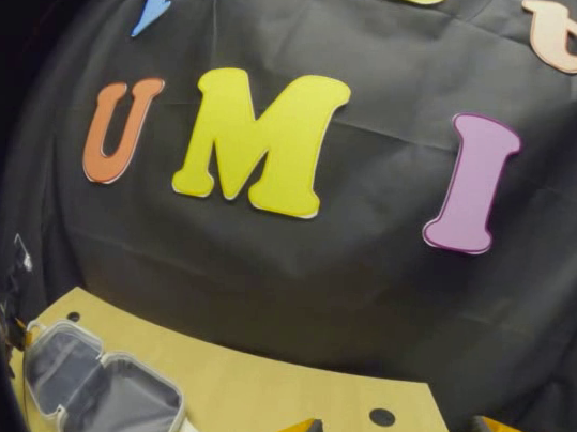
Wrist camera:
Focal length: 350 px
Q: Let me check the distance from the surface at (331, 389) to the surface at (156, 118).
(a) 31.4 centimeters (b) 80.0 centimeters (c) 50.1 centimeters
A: b
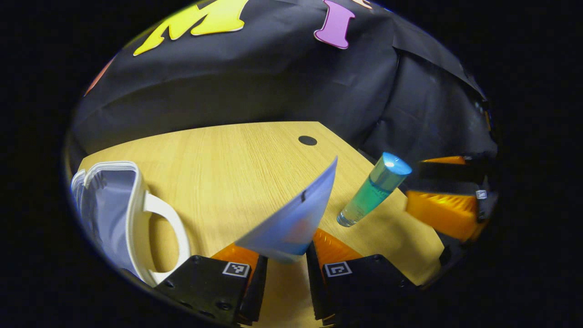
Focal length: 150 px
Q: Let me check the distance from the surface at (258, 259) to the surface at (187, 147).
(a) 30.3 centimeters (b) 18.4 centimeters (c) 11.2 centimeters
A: a
